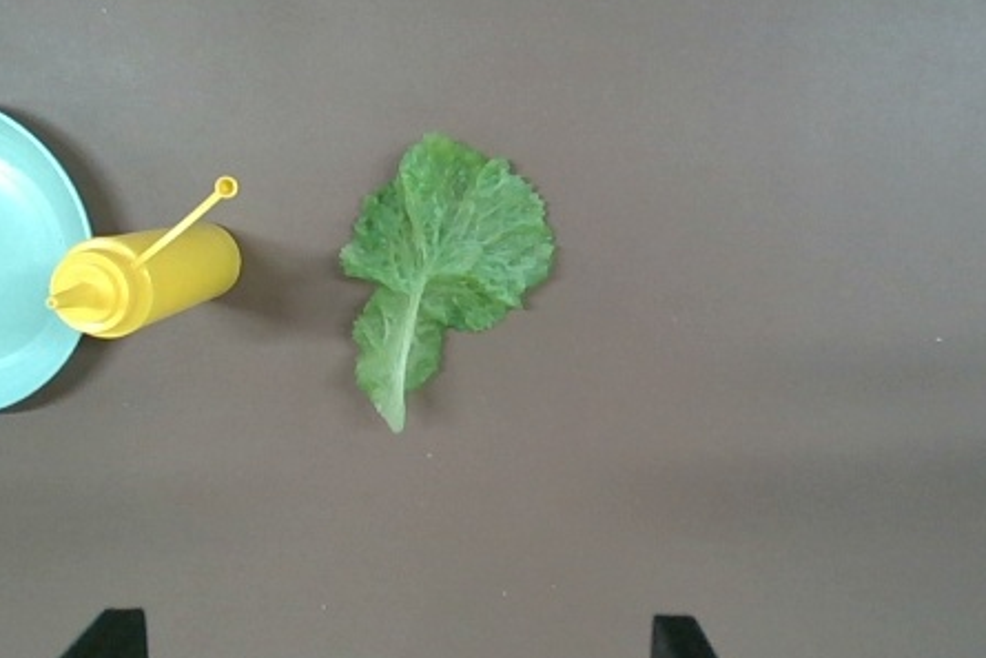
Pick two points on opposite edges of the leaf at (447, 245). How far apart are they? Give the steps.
Physical size ≈ 14.1 cm
Edge pixels: (354, 340), (517, 174)
Size in the image = √((517 - 354)² + (340 - 174)²) = 233 px
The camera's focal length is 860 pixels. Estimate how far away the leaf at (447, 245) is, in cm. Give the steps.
Distance = focal length × physical size / size in the image = 860 × 14.1 / 233 = 52.0 cm
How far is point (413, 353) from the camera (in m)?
0.52
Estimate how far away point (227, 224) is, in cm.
53.3
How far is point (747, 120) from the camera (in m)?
0.51
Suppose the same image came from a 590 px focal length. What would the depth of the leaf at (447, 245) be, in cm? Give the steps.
Distance = focal length × physical size / size in the image = 590 × 14.1 / 233 = 35.7 cm
